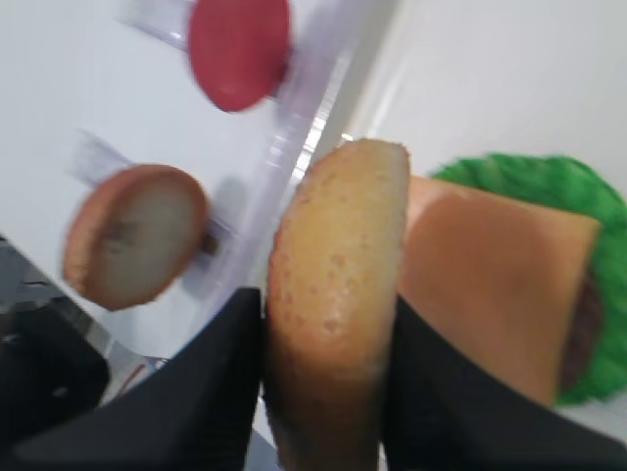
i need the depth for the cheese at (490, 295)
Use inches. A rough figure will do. 8 inches
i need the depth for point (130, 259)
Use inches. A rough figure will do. 11 inches
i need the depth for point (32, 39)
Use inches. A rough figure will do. 16 inches
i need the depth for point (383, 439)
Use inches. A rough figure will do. 4 inches
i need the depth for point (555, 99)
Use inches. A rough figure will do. 10 inches
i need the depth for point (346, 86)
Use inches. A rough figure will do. 11 inches
